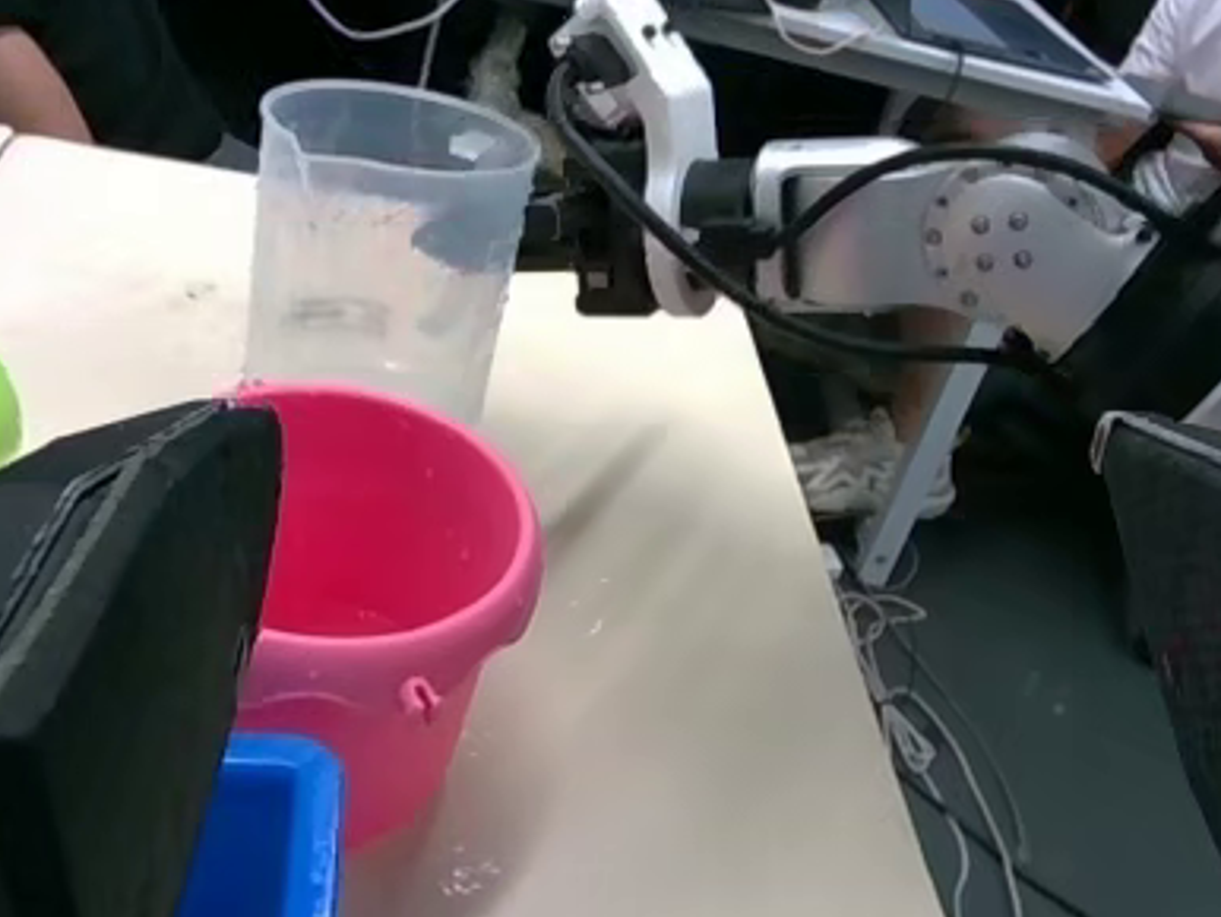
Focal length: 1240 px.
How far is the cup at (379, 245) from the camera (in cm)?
40.2
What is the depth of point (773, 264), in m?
0.414
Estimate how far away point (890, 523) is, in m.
1.396
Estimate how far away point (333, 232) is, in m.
0.384
